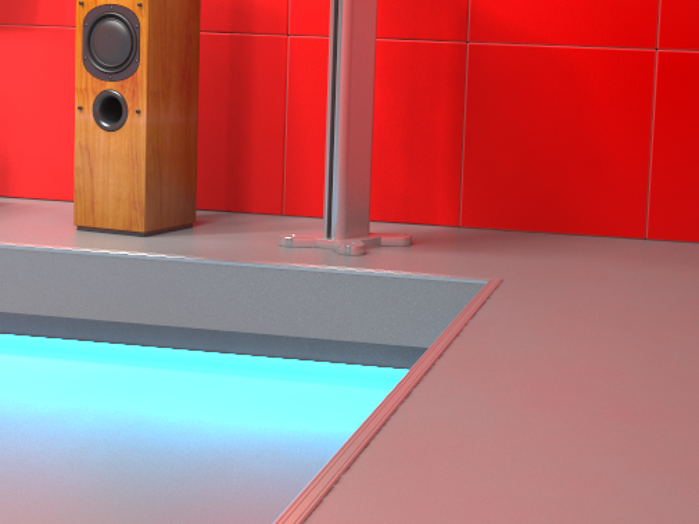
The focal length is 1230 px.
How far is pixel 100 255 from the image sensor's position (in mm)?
2736

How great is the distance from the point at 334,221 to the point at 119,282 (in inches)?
19.9

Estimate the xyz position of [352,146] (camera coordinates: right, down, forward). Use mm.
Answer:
(9, -271, 2874)

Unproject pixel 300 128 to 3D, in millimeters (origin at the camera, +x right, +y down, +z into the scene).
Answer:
(-135, -370, 3399)

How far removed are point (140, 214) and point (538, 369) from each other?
1422 millimetres

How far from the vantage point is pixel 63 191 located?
11.8 feet

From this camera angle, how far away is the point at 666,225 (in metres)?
3.18

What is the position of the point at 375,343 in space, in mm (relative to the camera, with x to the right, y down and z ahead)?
(55, 170, 2605)

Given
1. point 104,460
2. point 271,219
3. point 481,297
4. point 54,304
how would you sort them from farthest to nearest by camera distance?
point 271,219 → point 54,304 → point 481,297 → point 104,460

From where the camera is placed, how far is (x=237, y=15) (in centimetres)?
340

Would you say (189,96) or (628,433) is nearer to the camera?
(628,433)

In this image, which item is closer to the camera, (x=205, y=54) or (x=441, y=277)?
(x=441, y=277)

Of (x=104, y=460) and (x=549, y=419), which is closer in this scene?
(x=549, y=419)

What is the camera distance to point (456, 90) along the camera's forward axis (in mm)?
3271

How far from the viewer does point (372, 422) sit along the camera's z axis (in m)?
1.52

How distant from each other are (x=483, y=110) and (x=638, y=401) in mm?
1720

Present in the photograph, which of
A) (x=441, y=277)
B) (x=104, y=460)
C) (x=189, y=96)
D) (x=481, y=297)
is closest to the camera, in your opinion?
(x=104, y=460)

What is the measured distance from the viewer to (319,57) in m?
3.35

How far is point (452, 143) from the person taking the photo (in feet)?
10.8

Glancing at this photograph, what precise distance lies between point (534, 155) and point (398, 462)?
1981 millimetres

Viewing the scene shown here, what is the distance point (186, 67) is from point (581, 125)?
1032 mm

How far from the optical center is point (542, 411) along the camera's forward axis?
1.59m

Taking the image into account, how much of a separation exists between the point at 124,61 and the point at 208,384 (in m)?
0.82
